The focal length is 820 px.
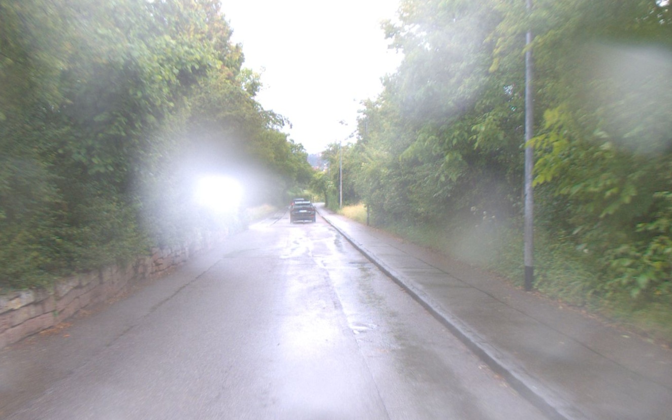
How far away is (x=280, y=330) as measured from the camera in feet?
33.8

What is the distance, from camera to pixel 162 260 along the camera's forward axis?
17.2 metres

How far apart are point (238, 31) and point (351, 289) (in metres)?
18.0

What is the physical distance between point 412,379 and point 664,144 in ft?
11.9

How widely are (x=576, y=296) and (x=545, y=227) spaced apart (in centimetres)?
235

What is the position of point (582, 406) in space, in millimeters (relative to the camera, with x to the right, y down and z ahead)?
(1738, 1317, 5825)

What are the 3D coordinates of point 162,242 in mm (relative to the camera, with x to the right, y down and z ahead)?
(-3625, 641, 17058)

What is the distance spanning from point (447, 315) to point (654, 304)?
8.70 ft

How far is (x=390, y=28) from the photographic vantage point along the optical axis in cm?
1792

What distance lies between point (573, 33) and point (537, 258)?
3734 millimetres

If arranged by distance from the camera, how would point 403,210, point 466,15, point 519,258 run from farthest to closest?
point 403,210 > point 466,15 > point 519,258

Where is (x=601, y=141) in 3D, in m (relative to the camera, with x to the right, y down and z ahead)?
(3.42, -0.84, 10.64)

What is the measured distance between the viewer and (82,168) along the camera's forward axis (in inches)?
488

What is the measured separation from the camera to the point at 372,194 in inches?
1475

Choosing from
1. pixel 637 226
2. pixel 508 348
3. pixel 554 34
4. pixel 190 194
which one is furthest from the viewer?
pixel 190 194

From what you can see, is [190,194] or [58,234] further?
[190,194]

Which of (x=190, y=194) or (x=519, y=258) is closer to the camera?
(x=519, y=258)

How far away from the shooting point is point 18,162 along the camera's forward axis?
9.70m

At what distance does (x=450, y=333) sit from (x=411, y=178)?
1710 cm

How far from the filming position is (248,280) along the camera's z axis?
17.3 metres

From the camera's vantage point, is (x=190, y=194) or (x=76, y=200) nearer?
(x=76, y=200)

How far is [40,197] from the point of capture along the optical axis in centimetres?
1003

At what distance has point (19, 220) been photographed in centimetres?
944
